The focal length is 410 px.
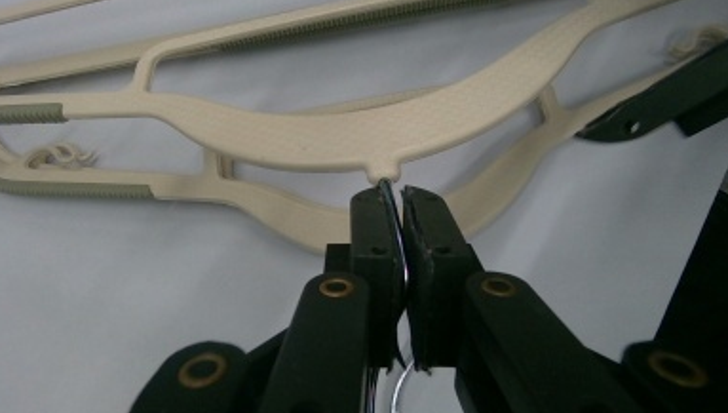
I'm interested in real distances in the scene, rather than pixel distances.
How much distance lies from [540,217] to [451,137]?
101 millimetres

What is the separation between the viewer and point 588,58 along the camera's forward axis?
0.645ft

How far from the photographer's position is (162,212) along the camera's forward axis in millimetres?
181

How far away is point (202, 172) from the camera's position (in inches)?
7.20

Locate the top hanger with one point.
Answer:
(388,198)

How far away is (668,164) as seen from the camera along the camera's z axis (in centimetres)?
17.8

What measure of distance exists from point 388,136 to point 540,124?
122mm

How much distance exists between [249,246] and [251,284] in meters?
0.016

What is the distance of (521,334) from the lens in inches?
2.44

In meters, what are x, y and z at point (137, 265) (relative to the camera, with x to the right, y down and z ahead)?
(-0.097, 0.025, 0.174)

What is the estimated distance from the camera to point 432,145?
0.090m

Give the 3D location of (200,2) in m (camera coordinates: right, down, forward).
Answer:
(-0.089, -0.111, 0.219)

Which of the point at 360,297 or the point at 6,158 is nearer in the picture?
the point at 360,297

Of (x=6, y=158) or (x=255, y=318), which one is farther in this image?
(x=6, y=158)

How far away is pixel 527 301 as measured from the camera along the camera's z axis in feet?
0.228

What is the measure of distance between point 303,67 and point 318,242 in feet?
0.299

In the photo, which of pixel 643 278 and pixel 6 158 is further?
pixel 6 158

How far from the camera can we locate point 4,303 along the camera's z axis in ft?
0.560
